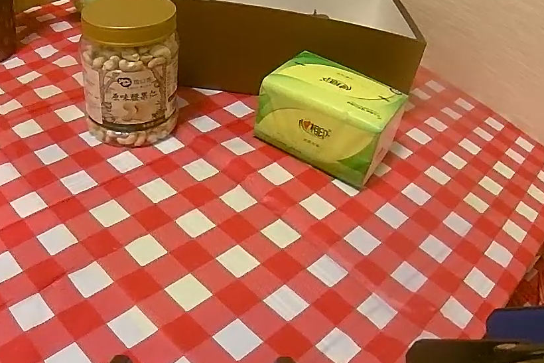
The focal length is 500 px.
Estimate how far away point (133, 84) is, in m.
0.452
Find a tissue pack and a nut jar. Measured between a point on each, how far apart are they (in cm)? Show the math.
Tissue pack: pixel (330, 115), depth ≈ 45.4 cm
Nut jar: pixel (131, 75), depth ≈ 44.5 cm
Difference across the image ≈ 19.3 cm
Depth difference = 45.4 - 44.5 = 0.9 cm
Distance = sqrt(difference across the image^2 + depth difference^2) = sqrt(19.3^2 + 0.9^2) = 19.3 cm
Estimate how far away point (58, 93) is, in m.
0.563
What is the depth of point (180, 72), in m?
0.580
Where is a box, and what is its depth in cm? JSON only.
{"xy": [283, 39], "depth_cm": 53.0}
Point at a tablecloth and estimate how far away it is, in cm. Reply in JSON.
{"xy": [150, 238], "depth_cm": 42.3}
